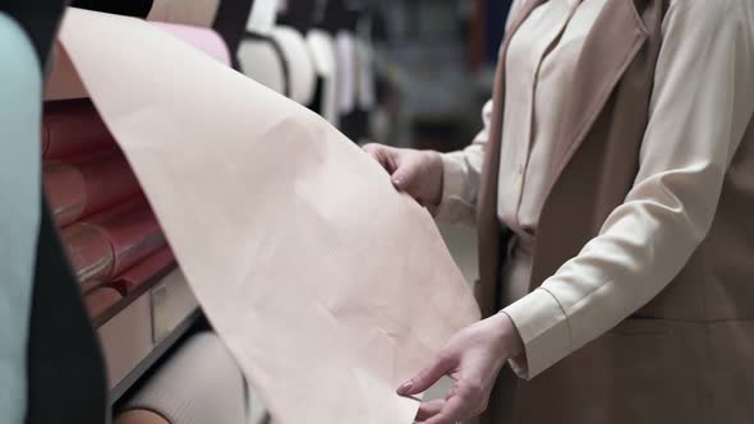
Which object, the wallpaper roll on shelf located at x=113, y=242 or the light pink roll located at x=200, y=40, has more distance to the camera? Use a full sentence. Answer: In this photo, of the wallpaper roll on shelf located at x=113, y=242 and the light pink roll located at x=200, y=40, the more distant one is the light pink roll.
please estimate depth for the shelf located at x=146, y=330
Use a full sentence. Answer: Relative to the camera, the shelf located at x=146, y=330 sits at a depth of 1.8 meters.
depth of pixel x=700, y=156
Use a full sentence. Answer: Looking through the camera, pixel x=700, y=156 is about 1.6 meters away.
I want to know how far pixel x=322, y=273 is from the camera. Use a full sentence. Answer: In this image, the depth of pixel x=322, y=273 is roughly 1.5 meters.
